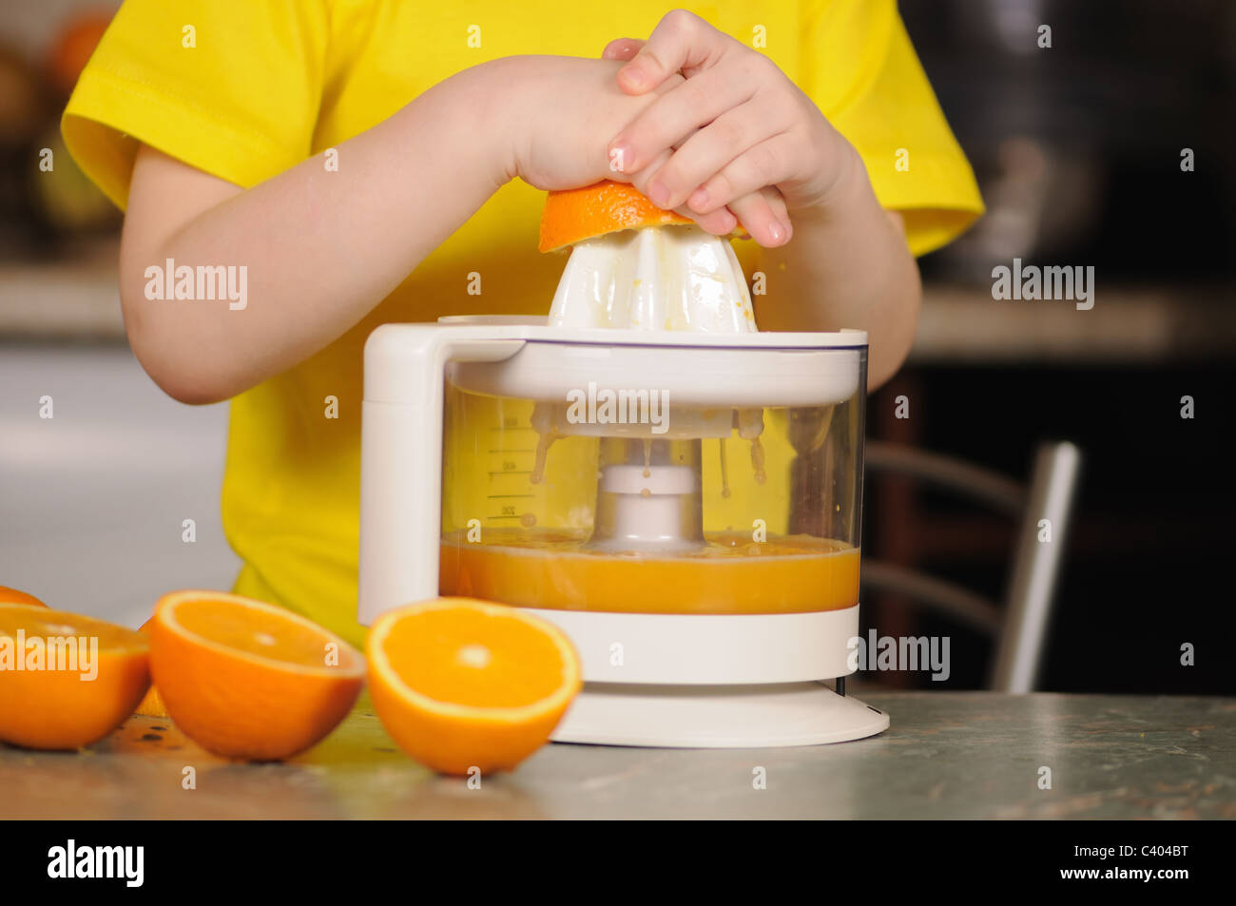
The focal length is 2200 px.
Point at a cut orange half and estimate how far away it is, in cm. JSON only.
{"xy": [469, 683], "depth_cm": 75.4}
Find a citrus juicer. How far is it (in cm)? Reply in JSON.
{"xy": [634, 493], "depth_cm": 83.6}
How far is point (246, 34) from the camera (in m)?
0.922
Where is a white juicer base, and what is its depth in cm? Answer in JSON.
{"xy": [716, 717], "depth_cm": 80.7}
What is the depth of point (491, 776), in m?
0.750
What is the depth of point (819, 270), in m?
0.944
